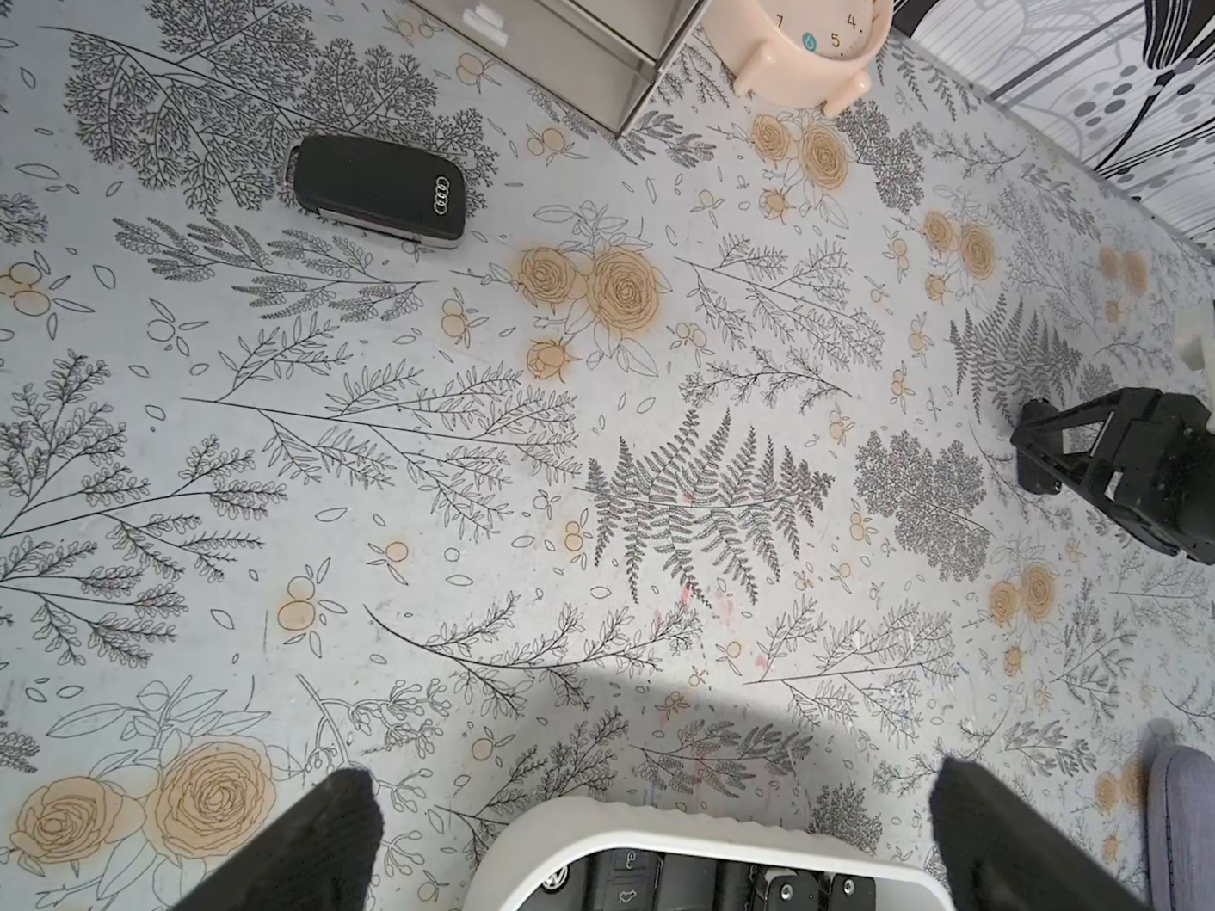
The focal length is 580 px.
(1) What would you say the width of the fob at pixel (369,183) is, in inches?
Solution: Around 1.4 in
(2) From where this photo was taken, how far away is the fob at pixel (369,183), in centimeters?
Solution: Around 23.8 cm
